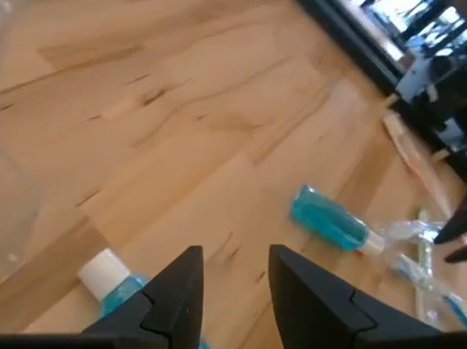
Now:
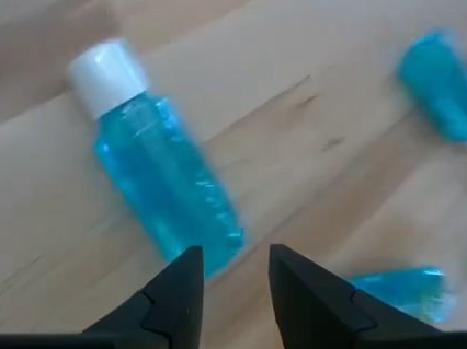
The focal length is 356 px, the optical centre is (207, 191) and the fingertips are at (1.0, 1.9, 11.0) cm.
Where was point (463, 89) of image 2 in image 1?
[339, 217]
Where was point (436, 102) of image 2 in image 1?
[325, 229]
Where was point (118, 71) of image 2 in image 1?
[111, 266]
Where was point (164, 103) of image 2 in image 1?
[143, 279]
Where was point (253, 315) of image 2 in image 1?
out of view
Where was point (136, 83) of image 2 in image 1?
[124, 271]
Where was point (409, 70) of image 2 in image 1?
[298, 214]
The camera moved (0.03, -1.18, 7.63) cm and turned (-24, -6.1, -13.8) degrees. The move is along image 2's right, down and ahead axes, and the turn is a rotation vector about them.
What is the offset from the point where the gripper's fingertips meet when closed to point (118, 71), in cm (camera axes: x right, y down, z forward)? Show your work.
In image 1: (111, 266)
Lens distortion: small
Without the rotation = (111, 266) rotated by (24, 6.1, 13.8) degrees = (153, 95)
Shift in x = 153 - 118 = 35 px
Pixels from centre = 153 - 207 = -54 px
Depth = (focal length * move right - pixels from centre * move ahead) / shift = (356 * 0.03 - (-54) * 7.63) / 35 = (10.68 - (-412.02)) / 35 = 422.7 / 35 = 12.1 cm
Right of the camera = (x - centre x) * depth / focal length = (118 - 207) * 12.1 / 356 = -3.0 cm
Down from the camera = (y - centre y) * depth / focal length = (71 - 191) * 12.1 / 356 = -4.1 cm
From the fingertips = (right, down, depth) - fingertips = (-3.0, -4.1, 12.1) - (1.0, 1.9, 11.0) = (-4.0, -6.0, 1.1) cm
Between the fingers? no
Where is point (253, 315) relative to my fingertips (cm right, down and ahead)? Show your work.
In image 1: out of view, so can't triangulate
Depth by eye ≈ 16.8 cm
Right of the camera = (x - centre x) * depth / focal length = (253 - 207) * 16.8 / 356 = 2.2 cm
Down from the camera = (y - centre y) * depth / focal length = (315 - 191) * 16.8 / 356 = 5.9 cm
From the fingertips = (right, down, depth) - fingertips = (2.2, 5.9, 16.8) - (1.0, 1.9, 11.0) = (1.2, 4.0, 5.8) cm
Between the fingers? no
